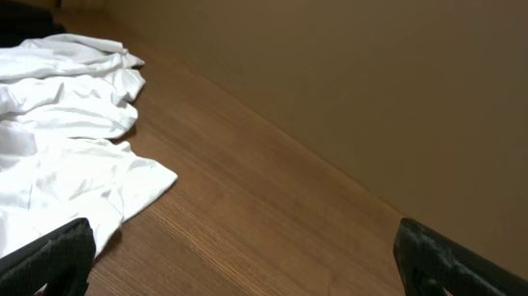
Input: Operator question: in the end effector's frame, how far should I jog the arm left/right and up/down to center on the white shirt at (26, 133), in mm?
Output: 215 left, 69 down
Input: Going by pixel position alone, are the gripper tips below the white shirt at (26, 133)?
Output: yes
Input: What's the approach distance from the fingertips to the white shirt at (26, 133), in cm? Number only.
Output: 19.5
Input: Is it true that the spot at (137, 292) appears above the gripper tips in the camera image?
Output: no
